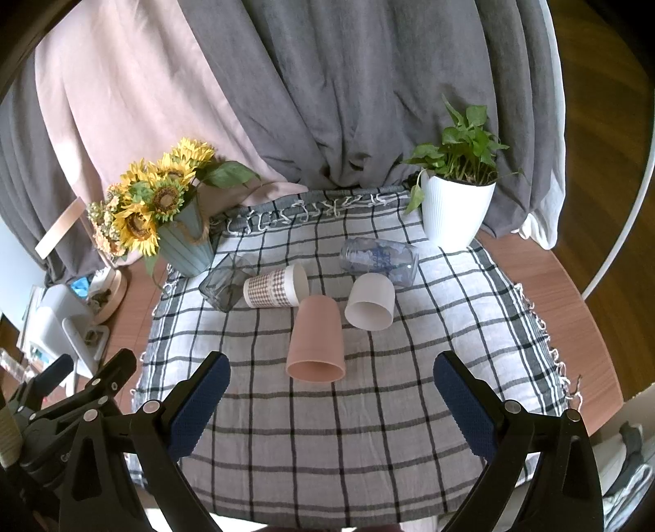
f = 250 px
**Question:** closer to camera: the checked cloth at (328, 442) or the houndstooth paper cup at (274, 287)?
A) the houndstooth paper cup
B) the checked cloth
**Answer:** B

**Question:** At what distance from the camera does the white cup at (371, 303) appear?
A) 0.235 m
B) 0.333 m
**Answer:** B

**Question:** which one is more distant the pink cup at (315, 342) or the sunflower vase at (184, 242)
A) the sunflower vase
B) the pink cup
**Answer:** A

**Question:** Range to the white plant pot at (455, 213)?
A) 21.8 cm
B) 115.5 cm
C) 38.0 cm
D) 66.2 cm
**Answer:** C

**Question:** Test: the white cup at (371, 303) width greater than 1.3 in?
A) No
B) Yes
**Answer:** B

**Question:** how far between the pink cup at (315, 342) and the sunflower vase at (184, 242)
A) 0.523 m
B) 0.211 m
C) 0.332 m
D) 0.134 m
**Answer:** C

